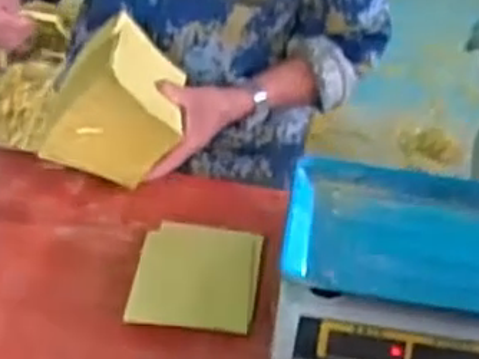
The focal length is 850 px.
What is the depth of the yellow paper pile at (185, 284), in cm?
88.3
